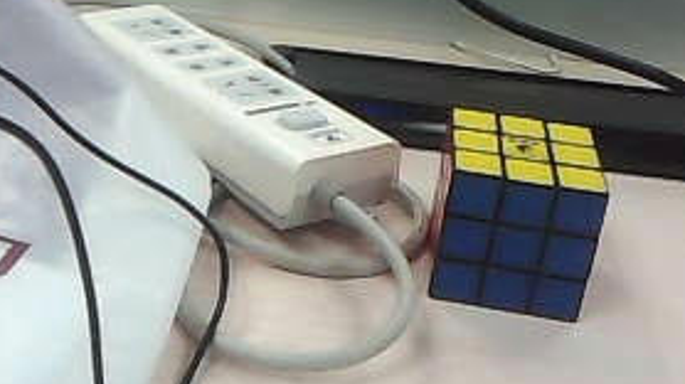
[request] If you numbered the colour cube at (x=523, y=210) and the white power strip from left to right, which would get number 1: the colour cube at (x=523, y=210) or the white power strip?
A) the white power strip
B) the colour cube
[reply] A)
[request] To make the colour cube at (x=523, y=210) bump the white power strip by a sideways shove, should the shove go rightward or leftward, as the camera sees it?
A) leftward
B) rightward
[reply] A)
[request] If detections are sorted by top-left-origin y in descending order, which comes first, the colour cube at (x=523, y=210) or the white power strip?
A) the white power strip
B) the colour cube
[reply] B)
